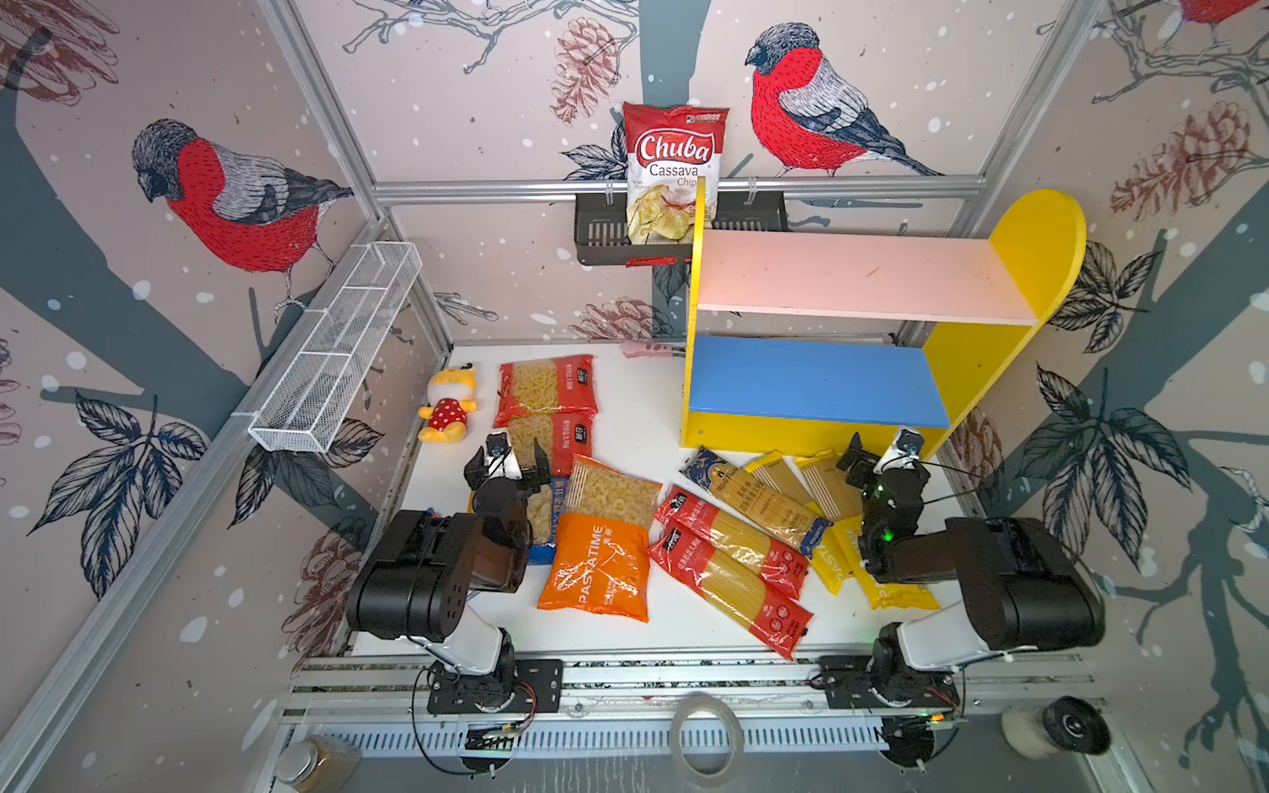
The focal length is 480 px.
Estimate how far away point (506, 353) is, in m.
1.226
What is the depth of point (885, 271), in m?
0.771
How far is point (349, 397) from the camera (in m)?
0.730
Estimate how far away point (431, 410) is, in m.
1.048
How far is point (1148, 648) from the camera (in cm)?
66.5
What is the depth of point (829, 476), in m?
0.958
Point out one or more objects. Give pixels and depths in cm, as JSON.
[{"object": "black white roller wheel", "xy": [1065, 721], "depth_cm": 62.2}]
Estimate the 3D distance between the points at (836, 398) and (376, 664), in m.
0.920
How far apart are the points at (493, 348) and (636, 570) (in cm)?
70.4
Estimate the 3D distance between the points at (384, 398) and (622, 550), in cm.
61.3
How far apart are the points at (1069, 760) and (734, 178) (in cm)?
109.2
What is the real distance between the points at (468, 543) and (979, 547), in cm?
57.7
